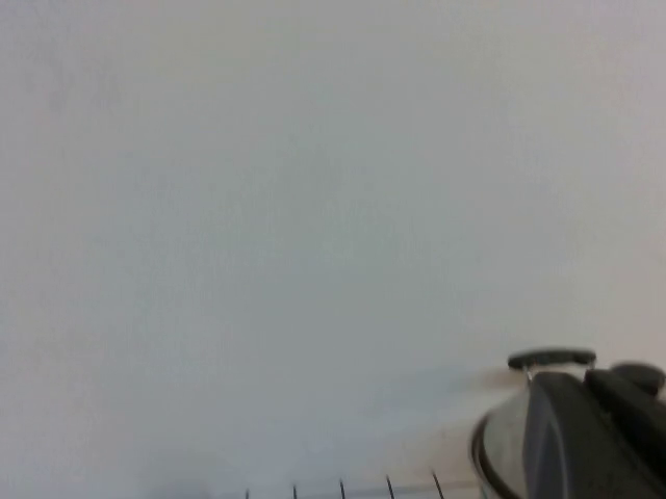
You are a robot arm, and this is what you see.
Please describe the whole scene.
A plain, pale wall fills most of the view. Along the bottom edge is a row of thin, dark-tipped prongs, and at the lower right is a greyish item with a dark rim and a black handle. Dark parts of the gripper reach in at the lower right corner.
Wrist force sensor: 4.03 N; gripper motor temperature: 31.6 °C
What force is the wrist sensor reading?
4.03 N
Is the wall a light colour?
Yes, it is.
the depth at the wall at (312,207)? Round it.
Depth: 59 centimetres.
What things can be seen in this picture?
A pale wall, thin upright prongs, a greyish item with a black handle, and dark gripper parts
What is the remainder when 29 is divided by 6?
5
